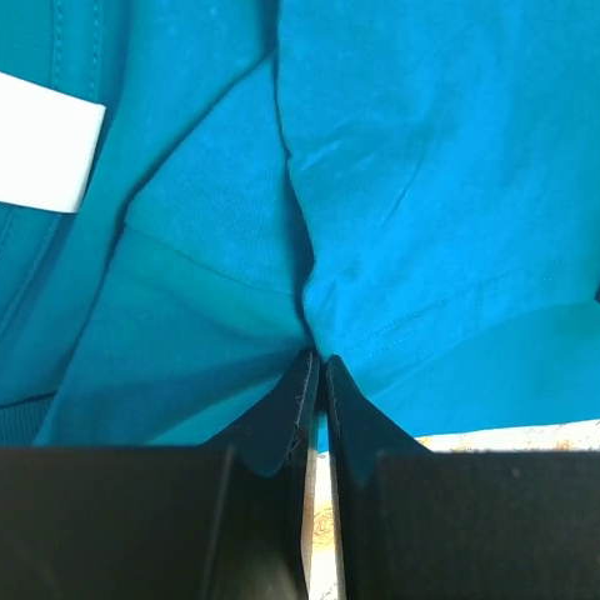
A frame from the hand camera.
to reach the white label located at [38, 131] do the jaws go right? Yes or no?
No
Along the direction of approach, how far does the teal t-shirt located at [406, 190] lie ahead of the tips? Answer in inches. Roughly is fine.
About 2 inches, forward only.
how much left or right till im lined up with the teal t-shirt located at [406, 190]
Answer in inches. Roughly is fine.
Best guess: 1 inch right.
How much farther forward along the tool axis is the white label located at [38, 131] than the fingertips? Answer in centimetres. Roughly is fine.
1 centimetre more.
